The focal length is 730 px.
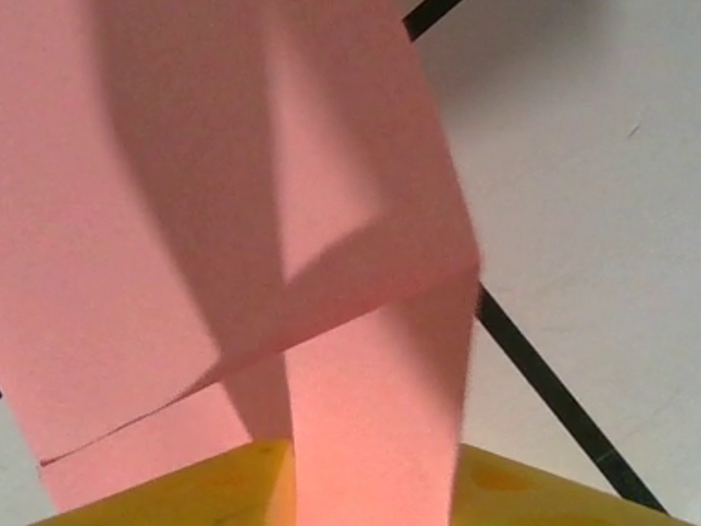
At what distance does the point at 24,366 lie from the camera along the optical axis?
13.2 cm

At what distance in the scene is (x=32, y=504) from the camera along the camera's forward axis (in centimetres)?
13.3

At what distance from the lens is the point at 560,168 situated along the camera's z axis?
0.11m

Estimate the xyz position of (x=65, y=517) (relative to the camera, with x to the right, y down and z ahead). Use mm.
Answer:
(-28, 25, 73)

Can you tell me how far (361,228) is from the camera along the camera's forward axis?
11.6 cm

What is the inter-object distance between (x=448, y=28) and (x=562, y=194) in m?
0.03

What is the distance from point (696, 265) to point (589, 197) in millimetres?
18

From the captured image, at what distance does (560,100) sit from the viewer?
0.11 meters

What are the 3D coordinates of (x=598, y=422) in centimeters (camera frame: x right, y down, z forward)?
(3.8, 2.4, 11.2)

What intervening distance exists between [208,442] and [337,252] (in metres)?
0.04

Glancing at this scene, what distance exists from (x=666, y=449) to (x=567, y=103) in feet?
0.18

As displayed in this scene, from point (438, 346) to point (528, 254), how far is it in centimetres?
2.0

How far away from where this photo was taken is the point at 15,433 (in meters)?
0.13

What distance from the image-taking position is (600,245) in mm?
110

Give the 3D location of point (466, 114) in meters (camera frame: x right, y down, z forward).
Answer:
(0.018, -0.023, 0.114)

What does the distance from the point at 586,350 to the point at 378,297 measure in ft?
0.11

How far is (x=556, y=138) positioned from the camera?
111 millimetres

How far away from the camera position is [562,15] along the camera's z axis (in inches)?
4.33
